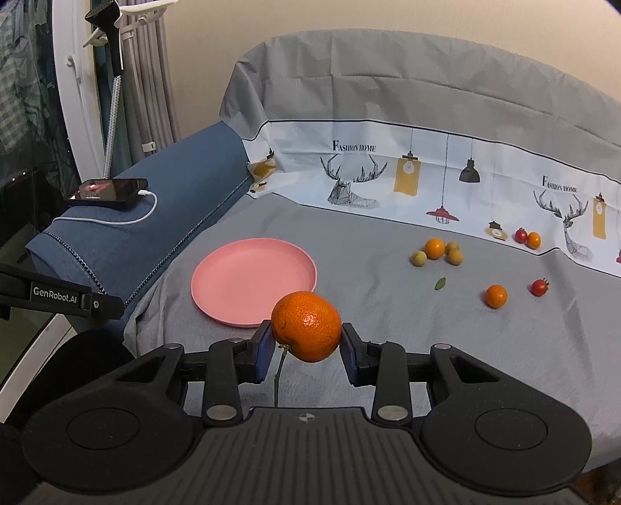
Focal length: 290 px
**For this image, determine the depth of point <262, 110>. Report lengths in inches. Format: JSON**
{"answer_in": 28}

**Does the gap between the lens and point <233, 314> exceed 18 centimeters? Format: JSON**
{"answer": true}

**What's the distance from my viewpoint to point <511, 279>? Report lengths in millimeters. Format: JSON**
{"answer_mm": 453}

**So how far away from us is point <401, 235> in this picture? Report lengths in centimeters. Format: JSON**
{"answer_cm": 58}

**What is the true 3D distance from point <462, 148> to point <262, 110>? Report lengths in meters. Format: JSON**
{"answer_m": 0.54}

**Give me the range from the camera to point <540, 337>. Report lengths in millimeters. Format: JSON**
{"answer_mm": 345}

